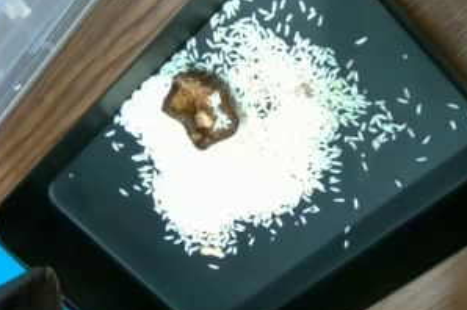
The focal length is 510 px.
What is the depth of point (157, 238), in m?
0.34
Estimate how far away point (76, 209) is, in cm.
34.0
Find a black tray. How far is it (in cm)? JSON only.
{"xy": [76, 229], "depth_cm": 34.3}
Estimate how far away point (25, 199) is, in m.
0.32
